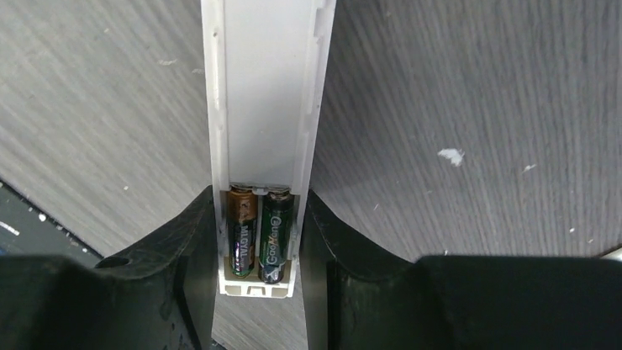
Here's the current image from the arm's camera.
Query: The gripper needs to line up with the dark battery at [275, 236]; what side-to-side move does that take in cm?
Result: The left/right displacement of the dark battery at [275, 236] relative to the tool tip is 0.6 cm right.
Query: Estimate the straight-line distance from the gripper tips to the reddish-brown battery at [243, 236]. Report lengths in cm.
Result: The Euclidean distance from the gripper fingertips to the reddish-brown battery at [243, 236] is 3.1 cm.
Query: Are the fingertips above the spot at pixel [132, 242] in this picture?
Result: Yes.
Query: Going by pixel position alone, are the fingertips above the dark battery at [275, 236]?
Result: Yes.
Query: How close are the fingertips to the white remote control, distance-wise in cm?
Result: The separation between the fingertips and the white remote control measures 6.8 cm.
